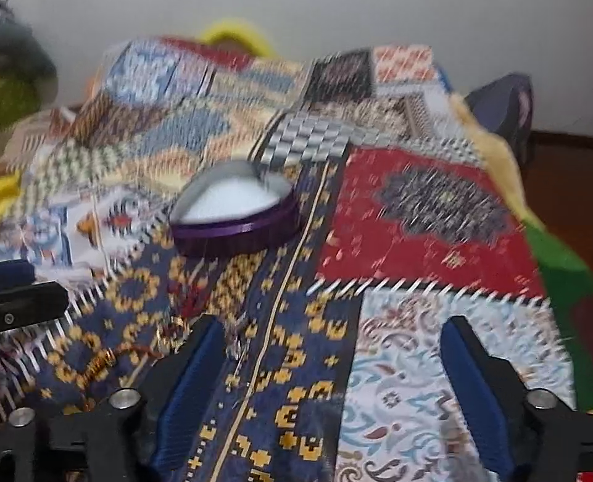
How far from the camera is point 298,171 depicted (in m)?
0.361

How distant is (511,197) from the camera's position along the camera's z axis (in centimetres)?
32.9

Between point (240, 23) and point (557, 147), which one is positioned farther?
point (557, 147)

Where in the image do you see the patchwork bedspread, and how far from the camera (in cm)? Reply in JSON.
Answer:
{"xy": [433, 215], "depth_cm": 28.1}

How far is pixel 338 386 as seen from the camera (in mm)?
180

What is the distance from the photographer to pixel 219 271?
10.68 inches

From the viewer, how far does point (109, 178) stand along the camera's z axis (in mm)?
383

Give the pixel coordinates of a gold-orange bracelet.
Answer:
(103, 363)

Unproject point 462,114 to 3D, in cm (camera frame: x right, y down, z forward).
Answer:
(29.4, -22.6, 60.9)

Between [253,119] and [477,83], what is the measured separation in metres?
1.354

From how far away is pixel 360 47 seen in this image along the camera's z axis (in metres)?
1.349

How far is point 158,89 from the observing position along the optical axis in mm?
647

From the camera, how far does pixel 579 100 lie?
135.7 centimetres

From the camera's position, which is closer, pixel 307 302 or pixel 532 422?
pixel 532 422

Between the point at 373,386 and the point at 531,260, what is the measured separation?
160 millimetres

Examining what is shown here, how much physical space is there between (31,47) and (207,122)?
1.565 meters

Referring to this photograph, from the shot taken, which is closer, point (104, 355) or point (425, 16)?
point (104, 355)

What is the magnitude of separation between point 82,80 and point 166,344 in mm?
1771

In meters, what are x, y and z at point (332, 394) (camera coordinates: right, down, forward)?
(0.017, 0.076, 0.176)
